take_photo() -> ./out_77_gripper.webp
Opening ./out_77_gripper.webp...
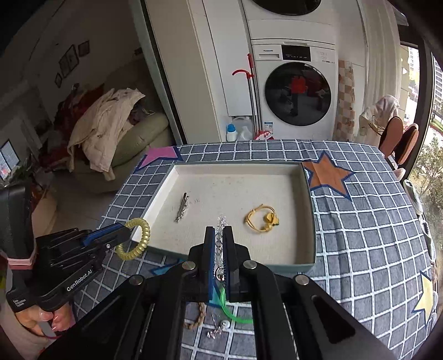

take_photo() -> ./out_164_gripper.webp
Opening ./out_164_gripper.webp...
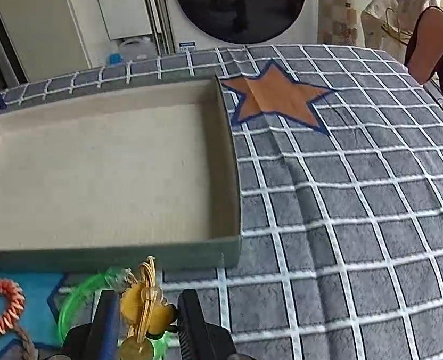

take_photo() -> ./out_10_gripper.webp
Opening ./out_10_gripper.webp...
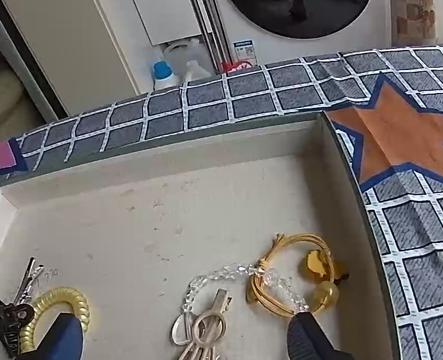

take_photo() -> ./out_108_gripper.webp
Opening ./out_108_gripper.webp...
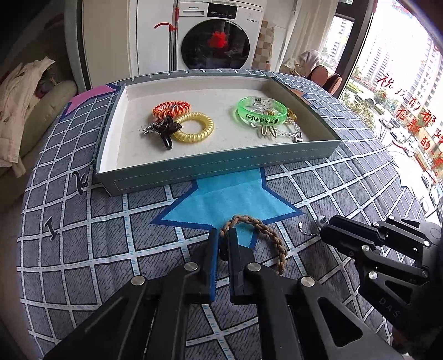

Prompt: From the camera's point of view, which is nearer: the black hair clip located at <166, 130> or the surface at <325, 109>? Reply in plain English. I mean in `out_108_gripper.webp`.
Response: Of the black hair clip located at <166, 130> and the surface at <325, 109>, the camera is closer to the black hair clip located at <166, 130>.

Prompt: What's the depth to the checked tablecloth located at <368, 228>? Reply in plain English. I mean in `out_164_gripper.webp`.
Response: Relative to the camera, the checked tablecloth located at <368, 228> sits at a depth of 9.4 inches.

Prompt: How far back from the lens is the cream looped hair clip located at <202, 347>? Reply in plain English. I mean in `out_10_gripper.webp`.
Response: The cream looped hair clip located at <202, 347> sits 6.5 inches from the camera.

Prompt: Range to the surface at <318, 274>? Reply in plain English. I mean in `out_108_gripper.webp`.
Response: The surface at <318, 274> has a depth from the camera of 4.9 inches.

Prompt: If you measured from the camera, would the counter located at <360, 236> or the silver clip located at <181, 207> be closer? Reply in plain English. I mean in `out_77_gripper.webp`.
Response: In the comparison between the counter located at <360, 236> and the silver clip located at <181, 207>, the closer to the camera is the counter.

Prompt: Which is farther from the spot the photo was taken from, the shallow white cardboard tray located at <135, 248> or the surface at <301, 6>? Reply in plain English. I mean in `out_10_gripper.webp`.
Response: Of the pair the shallow white cardboard tray located at <135, 248> and the surface at <301, 6>, the one farther out is the surface at <301, 6>.

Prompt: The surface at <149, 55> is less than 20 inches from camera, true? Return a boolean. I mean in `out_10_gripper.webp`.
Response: false

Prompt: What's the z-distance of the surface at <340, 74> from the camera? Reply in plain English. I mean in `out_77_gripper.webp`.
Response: From the look of it, the surface at <340, 74> is 29.8 inches from the camera.

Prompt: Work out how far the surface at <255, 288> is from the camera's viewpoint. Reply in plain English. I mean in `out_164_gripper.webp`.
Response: The photo places the surface at <255, 288> at a depth of 8.2 inches.

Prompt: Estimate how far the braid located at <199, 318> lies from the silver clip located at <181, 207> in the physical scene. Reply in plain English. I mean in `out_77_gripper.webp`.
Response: The distance from the silver clip located at <181, 207> to the braid located at <199, 318> is 8.0 inches.

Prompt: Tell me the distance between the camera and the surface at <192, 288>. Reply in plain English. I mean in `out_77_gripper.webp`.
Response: The surface at <192, 288> is at a depth of 2.5 inches.

